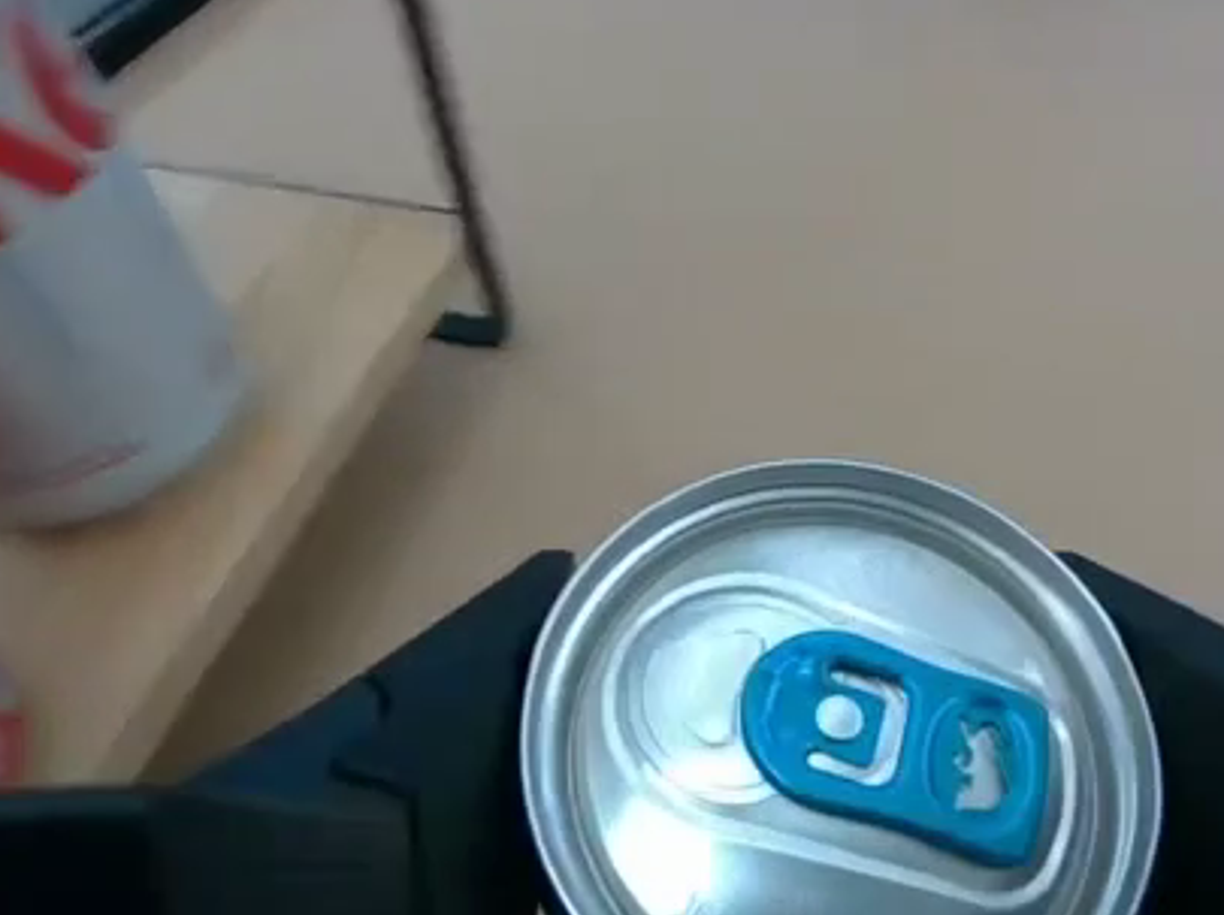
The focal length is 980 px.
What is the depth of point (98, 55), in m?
0.432
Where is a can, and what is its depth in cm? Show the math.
Position in the image: (841, 762)
Edges: (524, 712), (1146, 712)
Apparent size = 1146 - 524 = 622 px
Physical size ≈ 5.0 cm
Distance from the camera = focal length · physical size / apparent size = 980 · 5.0 / 622 = 7.9 cm
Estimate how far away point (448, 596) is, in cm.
25.9
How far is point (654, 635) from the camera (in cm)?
8.4
